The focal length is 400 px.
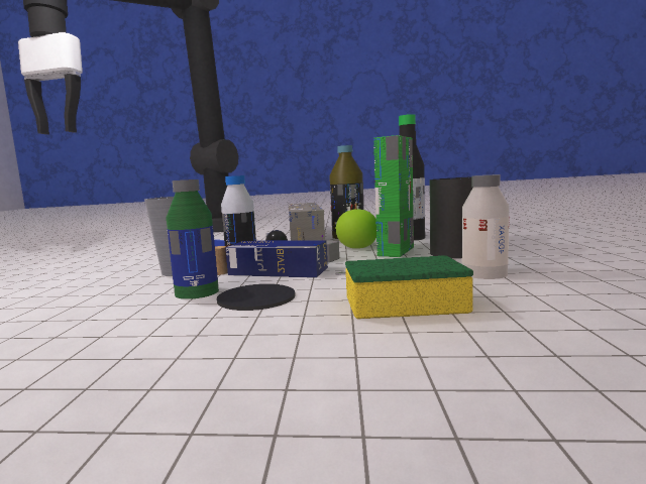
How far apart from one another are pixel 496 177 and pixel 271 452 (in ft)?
1.318

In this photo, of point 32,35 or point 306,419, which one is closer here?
point 306,419

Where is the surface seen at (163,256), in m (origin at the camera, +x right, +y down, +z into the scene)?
(-0.231, 0.021, 0.567)

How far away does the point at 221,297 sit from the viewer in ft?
1.451

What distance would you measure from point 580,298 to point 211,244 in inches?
15.13

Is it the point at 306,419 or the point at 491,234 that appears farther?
the point at 491,234

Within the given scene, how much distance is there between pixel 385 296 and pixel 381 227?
27.7 cm

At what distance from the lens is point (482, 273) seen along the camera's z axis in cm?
48.9

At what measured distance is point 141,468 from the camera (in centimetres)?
18.6

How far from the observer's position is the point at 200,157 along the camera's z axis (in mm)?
1035

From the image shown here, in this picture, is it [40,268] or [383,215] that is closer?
[383,215]

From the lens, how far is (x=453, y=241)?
0.600 m

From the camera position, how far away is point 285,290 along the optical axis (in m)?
0.460

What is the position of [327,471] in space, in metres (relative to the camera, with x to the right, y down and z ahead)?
(0.002, 0.104, 0.183)

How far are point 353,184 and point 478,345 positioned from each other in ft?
1.768

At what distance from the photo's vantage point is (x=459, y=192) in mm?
587

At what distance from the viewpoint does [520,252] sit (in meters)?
0.626
